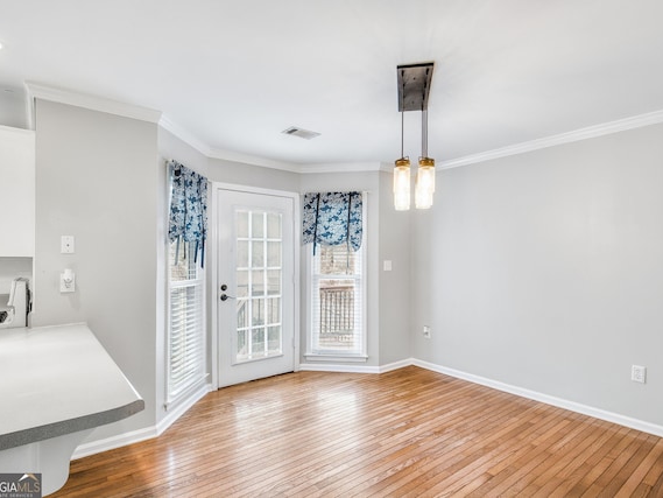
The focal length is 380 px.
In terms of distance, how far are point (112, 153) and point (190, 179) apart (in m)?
0.63

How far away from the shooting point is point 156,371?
9.25 ft

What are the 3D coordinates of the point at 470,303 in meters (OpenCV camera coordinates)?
(1.47, 0.58, 4.00)

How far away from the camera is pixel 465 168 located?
404 centimetres

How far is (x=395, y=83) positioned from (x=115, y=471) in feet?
9.48

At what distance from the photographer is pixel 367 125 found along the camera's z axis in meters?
3.04

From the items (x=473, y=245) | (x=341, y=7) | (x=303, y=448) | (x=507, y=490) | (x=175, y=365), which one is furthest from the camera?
(x=473, y=245)

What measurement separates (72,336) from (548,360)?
3.64 metres

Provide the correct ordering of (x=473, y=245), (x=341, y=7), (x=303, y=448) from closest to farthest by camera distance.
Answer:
1. (x=341, y=7)
2. (x=303, y=448)
3. (x=473, y=245)

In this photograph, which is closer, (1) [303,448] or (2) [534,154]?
(1) [303,448]

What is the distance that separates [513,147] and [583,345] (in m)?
1.86

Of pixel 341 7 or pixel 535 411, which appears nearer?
pixel 341 7

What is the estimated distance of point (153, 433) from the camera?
2.76 m

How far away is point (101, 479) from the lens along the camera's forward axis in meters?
2.26

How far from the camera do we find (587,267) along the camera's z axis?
3121 mm

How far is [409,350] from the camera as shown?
4553mm

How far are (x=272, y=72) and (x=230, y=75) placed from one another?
250 millimetres

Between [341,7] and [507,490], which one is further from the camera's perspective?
[507,490]

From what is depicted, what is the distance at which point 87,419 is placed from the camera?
1.09 m

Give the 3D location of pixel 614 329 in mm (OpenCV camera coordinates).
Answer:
(2250, 638, 2974)

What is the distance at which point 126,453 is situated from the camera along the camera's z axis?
255 cm

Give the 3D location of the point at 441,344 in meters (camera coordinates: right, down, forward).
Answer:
(1.24, 1.08, 4.27)

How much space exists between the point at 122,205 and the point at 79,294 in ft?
2.12
